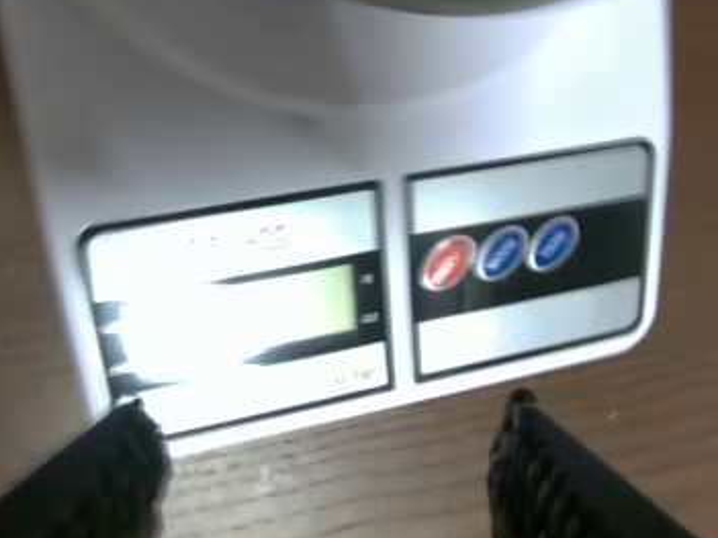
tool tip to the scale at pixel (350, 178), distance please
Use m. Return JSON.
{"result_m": 0.069}
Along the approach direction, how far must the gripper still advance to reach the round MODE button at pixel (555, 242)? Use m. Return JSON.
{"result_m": 0.078}
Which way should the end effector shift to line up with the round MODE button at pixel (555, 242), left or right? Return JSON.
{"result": "right"}
